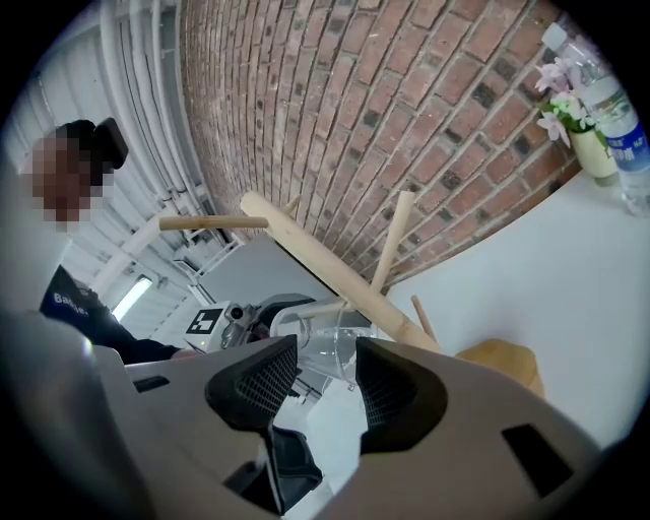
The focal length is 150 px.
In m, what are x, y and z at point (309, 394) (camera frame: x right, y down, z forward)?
(-0.078, 0.657, 0.621)

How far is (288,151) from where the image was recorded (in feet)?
1.60

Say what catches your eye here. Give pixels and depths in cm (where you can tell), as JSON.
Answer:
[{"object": "cup", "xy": [331, 343]}, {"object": "slanting trunk", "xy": [335, 268], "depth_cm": 10.5}]

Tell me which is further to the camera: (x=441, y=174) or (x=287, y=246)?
(x=441, y=174)

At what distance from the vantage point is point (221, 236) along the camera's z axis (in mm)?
2032

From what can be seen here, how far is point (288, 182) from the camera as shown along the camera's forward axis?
59.8 cm

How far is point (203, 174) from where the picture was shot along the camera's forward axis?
3.784ft

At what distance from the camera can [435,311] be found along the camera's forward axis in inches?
12.18

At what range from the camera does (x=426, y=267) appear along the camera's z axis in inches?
18.56

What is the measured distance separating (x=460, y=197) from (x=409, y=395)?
421mm

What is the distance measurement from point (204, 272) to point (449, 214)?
179.5 cm

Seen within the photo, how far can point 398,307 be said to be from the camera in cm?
47.8

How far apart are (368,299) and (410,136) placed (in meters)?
0.38

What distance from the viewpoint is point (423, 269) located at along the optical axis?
0.48 metres

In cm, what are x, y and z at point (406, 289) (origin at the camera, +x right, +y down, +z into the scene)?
(29.3, 9.9, 50.8)

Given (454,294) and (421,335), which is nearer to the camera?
(421,335)

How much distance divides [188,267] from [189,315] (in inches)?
70.85
